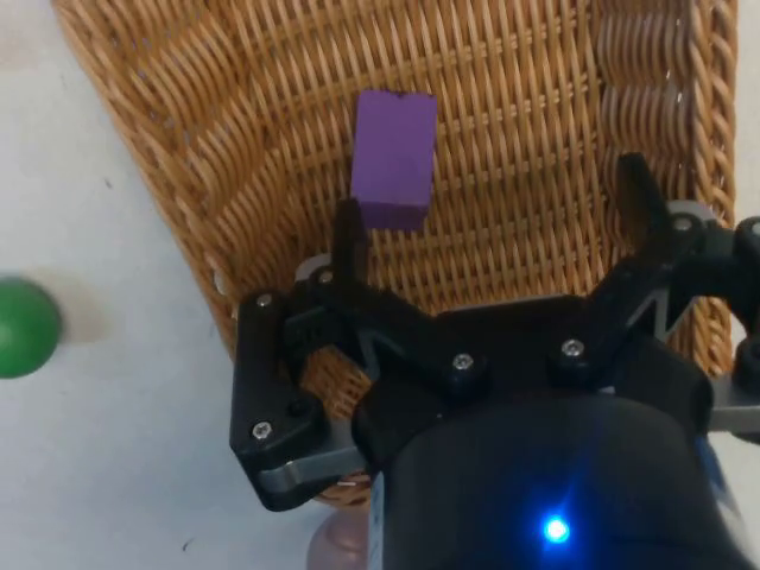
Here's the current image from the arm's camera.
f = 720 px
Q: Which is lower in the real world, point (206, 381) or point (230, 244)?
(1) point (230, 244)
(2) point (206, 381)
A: 2
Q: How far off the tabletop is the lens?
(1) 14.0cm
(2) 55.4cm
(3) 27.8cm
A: 3
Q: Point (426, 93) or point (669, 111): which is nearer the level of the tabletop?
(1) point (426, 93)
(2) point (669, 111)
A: 1
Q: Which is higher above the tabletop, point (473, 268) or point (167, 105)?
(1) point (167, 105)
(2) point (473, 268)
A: 1
